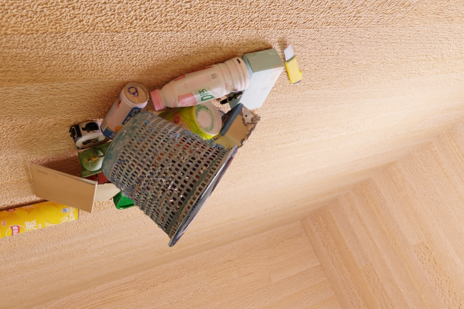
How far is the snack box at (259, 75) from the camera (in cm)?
95.8
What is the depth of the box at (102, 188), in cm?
109.6
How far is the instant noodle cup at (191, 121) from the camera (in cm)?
93.3
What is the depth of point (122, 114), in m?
0.835
